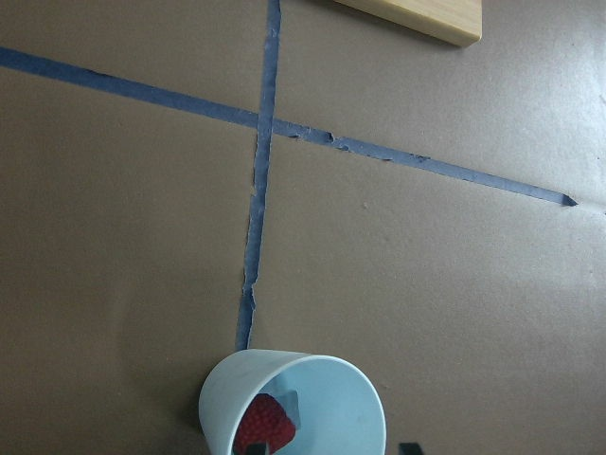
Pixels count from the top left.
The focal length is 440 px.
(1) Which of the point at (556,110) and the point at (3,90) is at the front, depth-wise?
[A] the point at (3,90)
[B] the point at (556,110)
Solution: A
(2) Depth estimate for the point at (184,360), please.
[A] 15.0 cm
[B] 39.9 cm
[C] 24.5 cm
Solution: C
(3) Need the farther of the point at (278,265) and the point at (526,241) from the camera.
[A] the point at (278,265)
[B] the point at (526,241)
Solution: B
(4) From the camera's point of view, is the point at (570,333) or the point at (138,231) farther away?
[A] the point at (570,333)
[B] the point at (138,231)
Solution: A
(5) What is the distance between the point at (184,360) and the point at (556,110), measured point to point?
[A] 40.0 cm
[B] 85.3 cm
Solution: A
